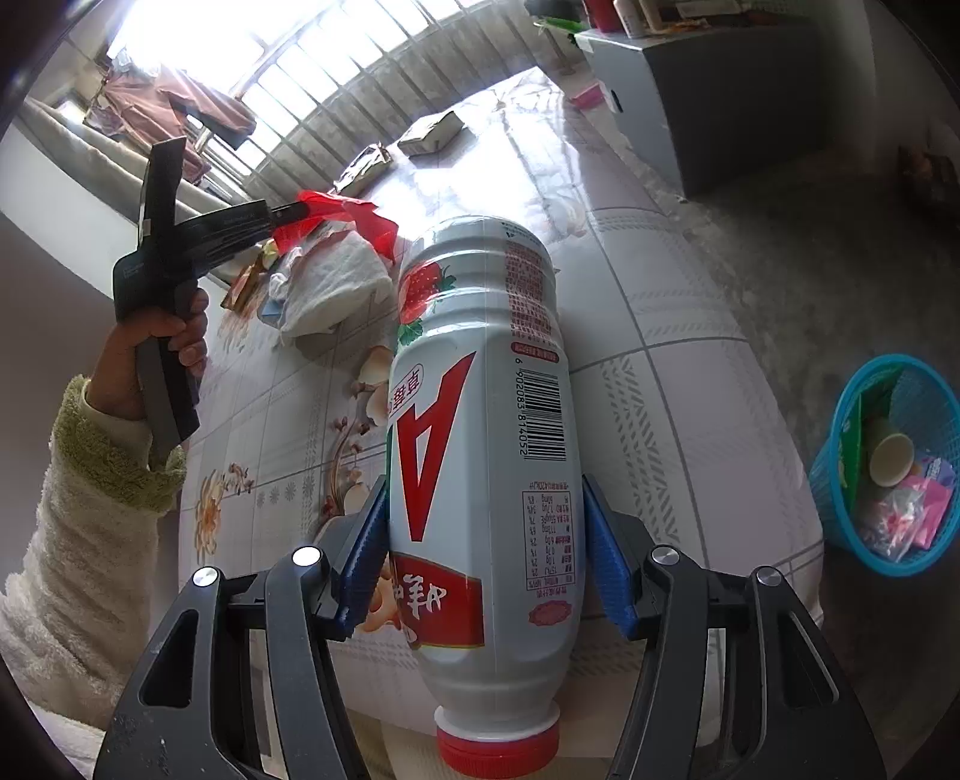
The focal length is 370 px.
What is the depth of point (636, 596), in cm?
6.9
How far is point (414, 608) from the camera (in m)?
0.082
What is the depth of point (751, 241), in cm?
57.3
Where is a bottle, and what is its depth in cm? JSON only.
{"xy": [488, 556], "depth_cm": 8.1}
